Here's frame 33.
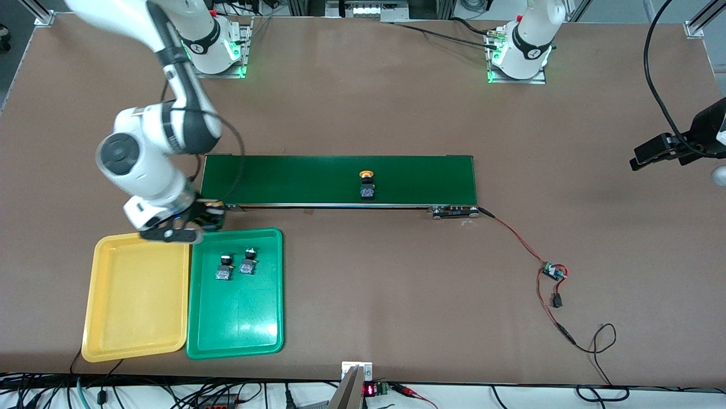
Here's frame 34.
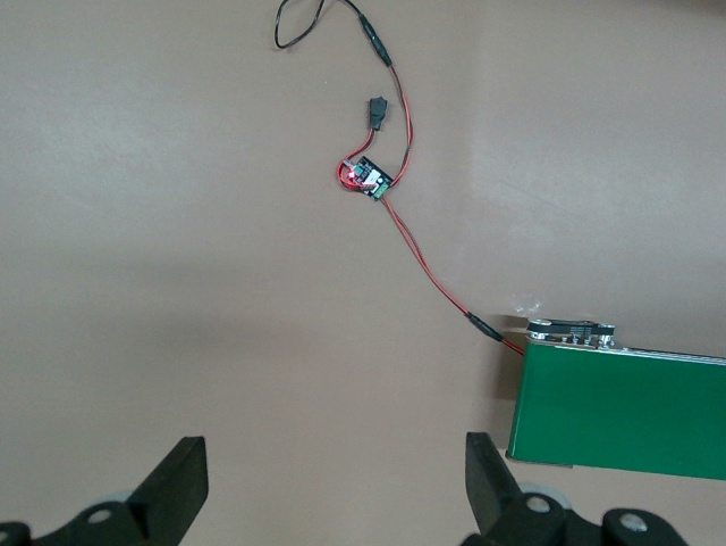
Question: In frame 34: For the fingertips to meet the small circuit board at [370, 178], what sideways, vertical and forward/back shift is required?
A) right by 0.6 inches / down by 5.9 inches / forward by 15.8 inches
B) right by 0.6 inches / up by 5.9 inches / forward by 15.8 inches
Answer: B) right by 0.6 inches / up by 5.9 inches / forward by 15.8 inches

